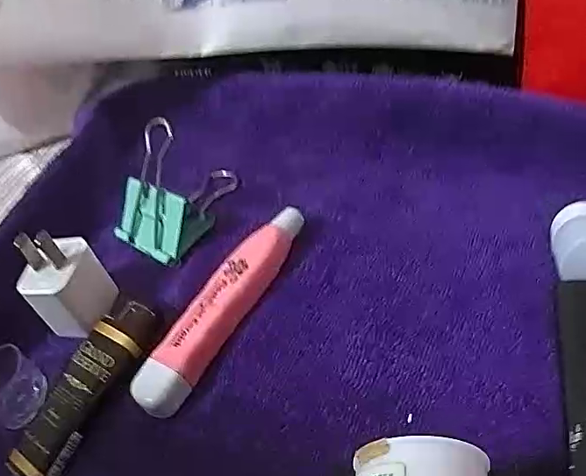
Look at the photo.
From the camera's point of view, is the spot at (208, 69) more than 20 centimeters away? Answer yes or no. Yes.
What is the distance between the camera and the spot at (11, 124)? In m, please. 0.32 meters.
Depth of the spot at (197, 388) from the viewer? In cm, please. 17 centimeters.
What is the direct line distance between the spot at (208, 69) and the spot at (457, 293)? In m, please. 0.17 meters.
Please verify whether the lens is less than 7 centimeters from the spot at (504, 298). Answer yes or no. No.
